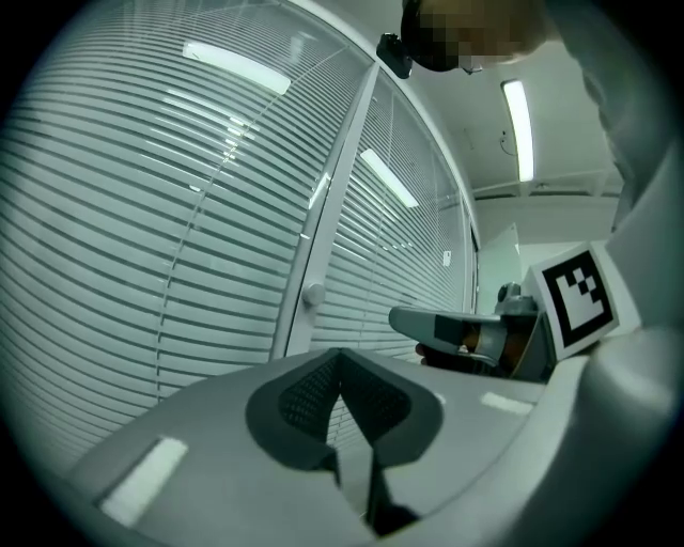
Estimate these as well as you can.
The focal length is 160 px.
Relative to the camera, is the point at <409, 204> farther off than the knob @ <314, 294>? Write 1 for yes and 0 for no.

1

